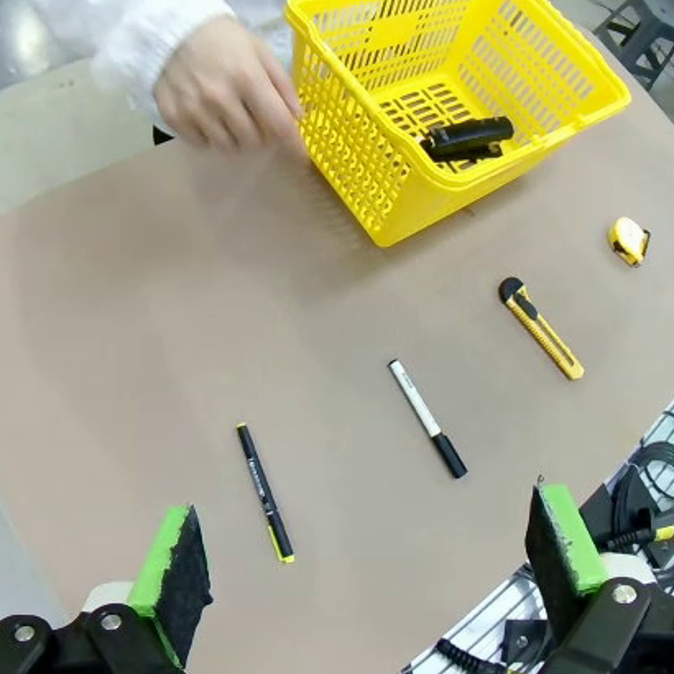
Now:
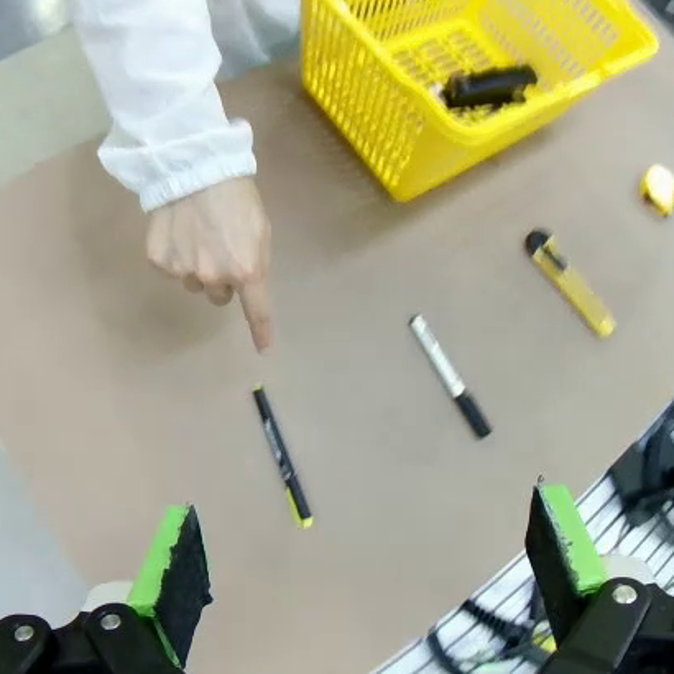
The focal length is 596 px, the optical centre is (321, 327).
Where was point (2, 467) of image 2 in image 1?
out of view
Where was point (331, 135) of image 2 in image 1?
[314, 183]
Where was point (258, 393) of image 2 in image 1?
[242, 430]
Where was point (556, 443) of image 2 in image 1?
[530, 482]
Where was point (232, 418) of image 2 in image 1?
[215, 455]
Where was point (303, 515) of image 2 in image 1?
[285, 552]
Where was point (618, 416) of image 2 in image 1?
[591, 457]
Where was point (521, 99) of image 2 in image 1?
[498, 150]
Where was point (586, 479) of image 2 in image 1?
hidden
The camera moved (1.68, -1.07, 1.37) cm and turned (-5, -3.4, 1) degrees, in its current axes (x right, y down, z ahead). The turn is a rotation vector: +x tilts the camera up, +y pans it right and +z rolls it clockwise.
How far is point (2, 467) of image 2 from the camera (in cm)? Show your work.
Same point in image 1: out of view, so can't triangulate
Depth by eye ~ 120.8 cm
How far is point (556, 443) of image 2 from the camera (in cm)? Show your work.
Same point in image 1: (530, 482)
Lens distortion: too large to triangulate
Depth by eye ~ 57.6 cm
